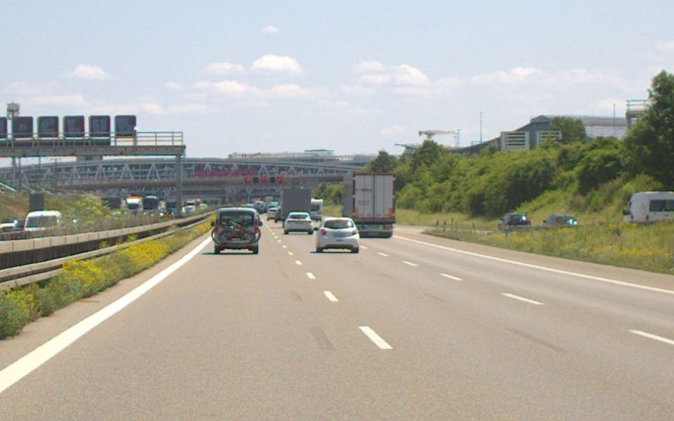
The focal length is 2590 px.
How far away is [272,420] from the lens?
19.1 metres

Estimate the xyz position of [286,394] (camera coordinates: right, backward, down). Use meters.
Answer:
(-0.43, -21.83, 1.55)

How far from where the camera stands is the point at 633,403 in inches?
839

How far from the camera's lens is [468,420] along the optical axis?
63.0 feet

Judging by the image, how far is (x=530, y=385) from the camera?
934 inches

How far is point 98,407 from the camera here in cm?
2037

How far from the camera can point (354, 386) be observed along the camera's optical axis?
22968 millimetres

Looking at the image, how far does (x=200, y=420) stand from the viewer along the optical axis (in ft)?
62.3

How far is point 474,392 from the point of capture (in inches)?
882

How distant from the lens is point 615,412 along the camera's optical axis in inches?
801
